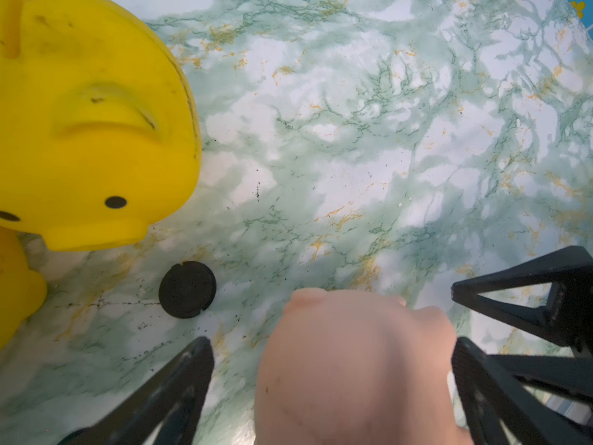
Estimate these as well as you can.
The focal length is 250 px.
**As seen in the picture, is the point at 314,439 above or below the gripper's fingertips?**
below

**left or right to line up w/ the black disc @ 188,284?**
left

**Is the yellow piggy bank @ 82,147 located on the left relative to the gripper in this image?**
yes

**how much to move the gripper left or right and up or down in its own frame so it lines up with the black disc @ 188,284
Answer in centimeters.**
left: 9.6; down: 3.2

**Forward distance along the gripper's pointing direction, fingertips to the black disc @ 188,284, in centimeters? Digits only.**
6.8

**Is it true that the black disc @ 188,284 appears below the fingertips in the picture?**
no

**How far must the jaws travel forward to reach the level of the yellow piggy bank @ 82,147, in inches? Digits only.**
1.1

